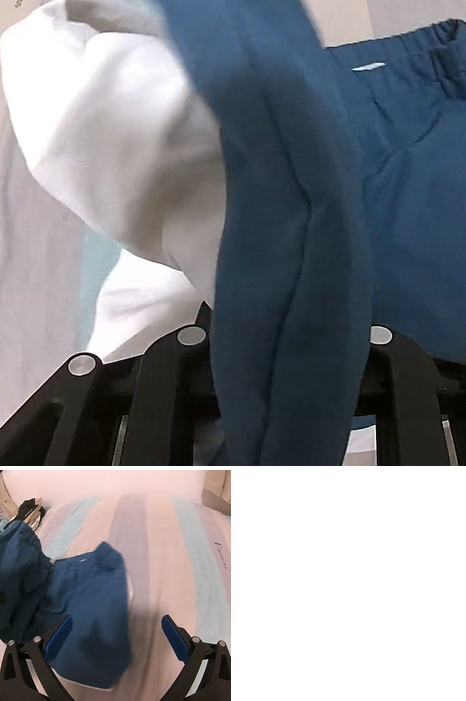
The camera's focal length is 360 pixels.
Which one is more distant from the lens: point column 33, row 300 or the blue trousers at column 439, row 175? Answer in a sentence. Of point column 33, row 300 and the blue trousers at column 439, row 175, the more remote from the camera is point column 33, row 300.
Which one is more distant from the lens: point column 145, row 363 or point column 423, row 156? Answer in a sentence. Of point column 145, row 363 and point column 423, row 156, the more remote from the camera is point column 423, row 156.
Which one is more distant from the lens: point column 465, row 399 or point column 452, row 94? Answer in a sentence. Of point column 465, row 399 and point column 452, row 94, the more remote from the camera is point column 452, row 94.
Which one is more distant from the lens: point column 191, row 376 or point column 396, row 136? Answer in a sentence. Of point column 191, row 376 and point column 396, row 136, the more remote from the camera is point column 396, row 136.
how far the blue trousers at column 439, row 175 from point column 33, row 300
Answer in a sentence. The distance from the blue trousers at column 439, row 175 to point column 33, row 300 is 0.366m.
